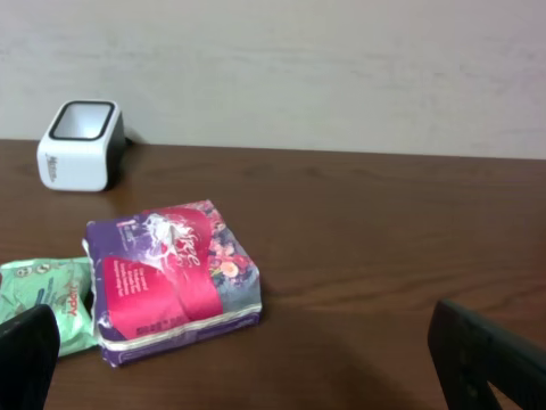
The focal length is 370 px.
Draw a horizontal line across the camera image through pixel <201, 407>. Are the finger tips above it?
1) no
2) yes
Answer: 2) yes
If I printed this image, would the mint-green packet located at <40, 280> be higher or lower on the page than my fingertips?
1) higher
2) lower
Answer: 1) higher
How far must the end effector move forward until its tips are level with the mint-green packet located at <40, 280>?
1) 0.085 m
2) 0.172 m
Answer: 2) 0.172 m
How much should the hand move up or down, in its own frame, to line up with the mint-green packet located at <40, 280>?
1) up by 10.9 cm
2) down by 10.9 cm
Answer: 2) down by 10.9 cm
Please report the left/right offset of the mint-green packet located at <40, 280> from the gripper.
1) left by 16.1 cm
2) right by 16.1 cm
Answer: 1) left by 16.1 cm
